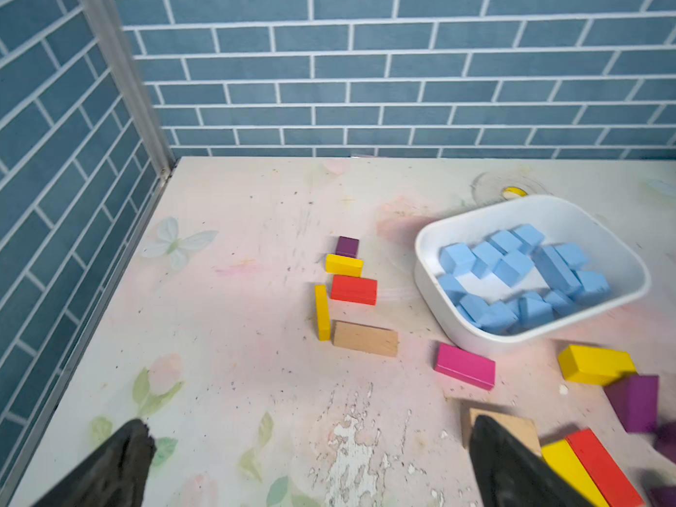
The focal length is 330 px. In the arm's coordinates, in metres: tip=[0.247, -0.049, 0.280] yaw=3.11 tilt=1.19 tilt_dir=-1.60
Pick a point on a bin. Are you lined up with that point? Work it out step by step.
Bin: at (484, 338)
Where the gripper would land, going straight down: (312, 505)
Offset right in the image ~ 0.177 m
Offset up in the image ~ 0.123 m
Image right, in the arm's axes = (cos(yaw), sin(yaw)) = (cos(3.11), sin(3.11)) = (-1.000, 0.032)
Image up, in the arm's axes = (-sin(yaw), cos(yaw)) = (-0.032, -1.000)
Move = offset right * image right + offset up * image up = 0.177 * (-1.000, 0.032) + 0.123 * (-0.032, -1.000) = (-0.181, -0.117) m
Target = tip + move = (0.247, -0.049) + (-0.181, -0.117) = (0.066, -0.166) m
Length of the move = sqrt((-0.181)**2 + (-0.117)**2) = 0.216 m
Lined up (within 0.02 m)? 0.216 >= 0.02, so no
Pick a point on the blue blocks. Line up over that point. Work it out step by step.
Blue blocks: at (519, 276)
Where the gripper would land, going straight down: (312, 505)
Offset right in the image ~ 0.265 m
Offset up in the image ~ 0.214 m
Image right, in the arm's axes = (cos(yaw), sin(yaw)) = (cos(3.11), sin(3.11)) = (-1.000, 0.032)
Image up, in the arm's axes = (-sin(yaw), cos(yaw)) = (-0.032, -1.000)
Move = offset right * image right + offset up * image up = 0.265 * (-1.000, 0.032) + 0.214 * (-0.032, -1.000) = (-0.272, -0.206) m
Target = tip + move = (0.247, -0.049) + (-0.272, -0.206) = (-0.025, -0.255) m
Length of the move = sqrt((-0.272)**2 + (-0.206)**2) = 0.341 m
Lined up before the move (within 0.02 m)? 0.341 >= 0.02, so no
